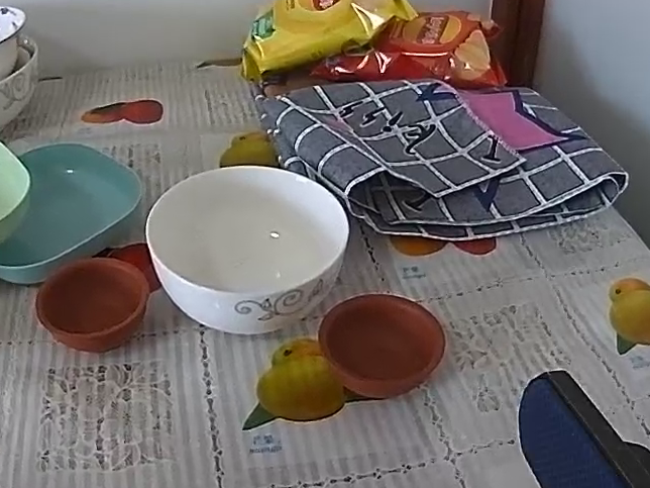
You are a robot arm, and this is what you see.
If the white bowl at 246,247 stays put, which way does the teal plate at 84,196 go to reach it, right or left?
right

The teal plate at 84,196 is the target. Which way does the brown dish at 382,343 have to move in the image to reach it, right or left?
left

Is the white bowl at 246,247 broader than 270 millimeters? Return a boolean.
False

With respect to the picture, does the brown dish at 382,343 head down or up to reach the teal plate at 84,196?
up

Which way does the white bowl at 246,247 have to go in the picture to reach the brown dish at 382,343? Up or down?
down

